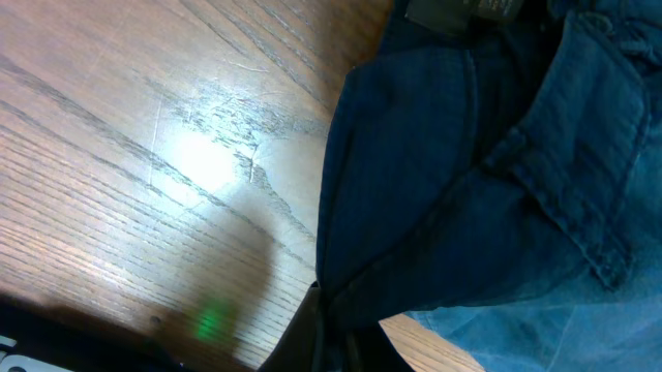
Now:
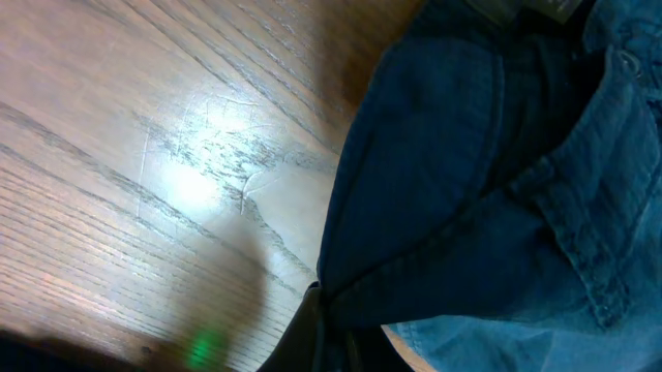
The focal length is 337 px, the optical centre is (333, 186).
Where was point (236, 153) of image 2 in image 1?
[246, 120]
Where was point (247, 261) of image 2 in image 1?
[256, 230]
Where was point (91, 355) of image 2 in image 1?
[101, 325]
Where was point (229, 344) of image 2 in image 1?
[237, 314]
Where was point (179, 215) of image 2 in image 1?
[190, 183]
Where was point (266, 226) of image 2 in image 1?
[274, 194]
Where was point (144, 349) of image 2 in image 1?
[153, 319]
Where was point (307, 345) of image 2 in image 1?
on the gripper
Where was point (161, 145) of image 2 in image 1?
[174, 112]
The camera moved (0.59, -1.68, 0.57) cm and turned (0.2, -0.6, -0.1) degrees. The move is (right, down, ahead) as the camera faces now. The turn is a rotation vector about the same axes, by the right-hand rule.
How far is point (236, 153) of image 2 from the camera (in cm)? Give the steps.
Same point in image 1: (246, 120)
Lens distortion: small
Without the rotation = (246, 120) rotated by (-0.2, 0.6, 0.1) degrees = (250, 121)
Parallax in y = 121 - 153 = -32 px
Pixels from centre = 121 - 186 = -65 px
Depth = (focal length * move down - pixels from centre * move ahead) / parallax = (337 * (-1.68) - (-65) * 0.57) / (-32) = (-566.16 - (-37.05)) / (-32) = -529.11 / (-32) = 16.5 cm
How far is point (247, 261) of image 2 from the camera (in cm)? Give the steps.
Same point in image 1: (256, 230)
Lens distortion: small
Without the rotation = (256, 230) rotated by (-0.2, 0.6, 0.1) degrees = (260, 231)
Parallax in y = 231 - 261 = -30 px
Pixels from centre = 231 - 186 = 45 px
Depth = (focal length * move down - pixels from centre * move ahead) / parallax = (337 * (-1.68) - 45 * 0.57) / (-30) = (-566.16 - 25.65) / (-30) = -591.81 / (-30) = 19.7 cm
